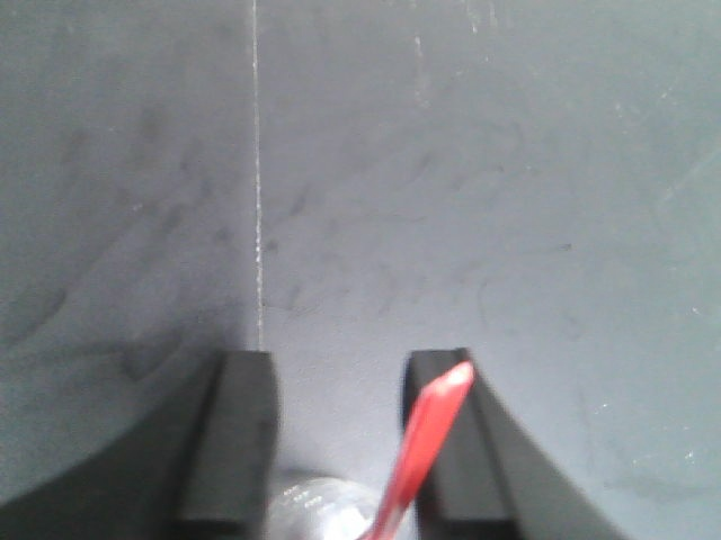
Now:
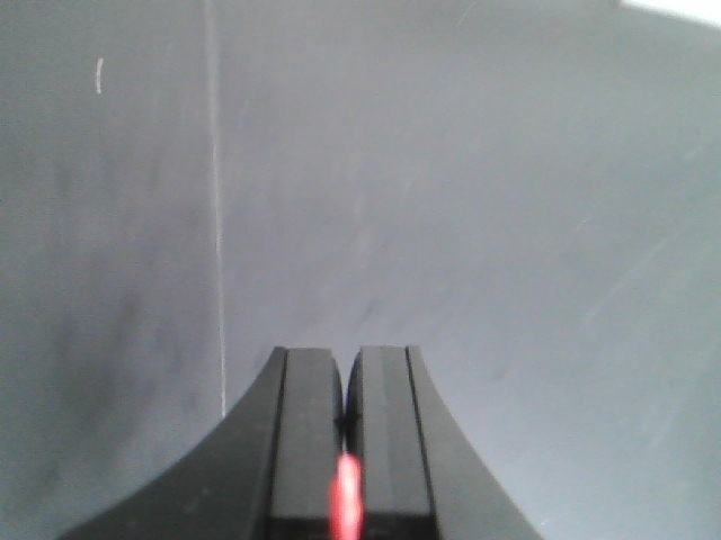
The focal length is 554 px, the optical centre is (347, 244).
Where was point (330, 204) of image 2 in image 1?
[386, 35]
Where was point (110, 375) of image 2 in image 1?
[127, 199]
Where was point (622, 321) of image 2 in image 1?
[698, 205]
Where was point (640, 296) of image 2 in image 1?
[719, 181]
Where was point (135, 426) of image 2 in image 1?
[157, 260]
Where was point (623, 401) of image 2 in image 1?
[692, 289]
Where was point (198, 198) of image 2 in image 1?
[232, 7]
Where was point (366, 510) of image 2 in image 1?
moved
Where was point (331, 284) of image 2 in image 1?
[384, 128]
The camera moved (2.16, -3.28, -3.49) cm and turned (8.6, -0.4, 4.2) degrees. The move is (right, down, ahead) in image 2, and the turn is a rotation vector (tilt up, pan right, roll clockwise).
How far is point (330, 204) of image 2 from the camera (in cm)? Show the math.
Match in image 1: (386, 35)
Lens distortion: small
With the camera's turn undone = (386, 35) rotated by (-8.6, 0.4, -4.2) degrees = (376, 123)
Shift in y = 123 - 204 = -81 px
Pixels from centre = 123 - 244 = -121 px
Depth = (focal length · move down - pixels from centre · move ahead) / shift = (554 · (-3.28) - (-121) · (-3.49)) / (-81) = (-1817.12 - 422.29) / (-81) = -2239.41 / (-81) = 27.6 cm
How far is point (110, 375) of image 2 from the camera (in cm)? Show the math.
Match in image 1: (127, 199)
Lens distortion: small
With the camera's turn undone = (127, 199) rotated by (-8.6, 0.4, -4.2) degrees = (132, 298)
Shift in y = 298 - 375 = -77 px
Pixels from centre = 298 - 244 = 54 px
Depth = (focal length · move down - pixels from centre · move ahead) / shift = (554 · (-3.28) - 54 · (-3.49)) / (-77) = (-1817.12 - (-188.46)) / (-77) = -1628.66 / (-77) = 21.2 cm
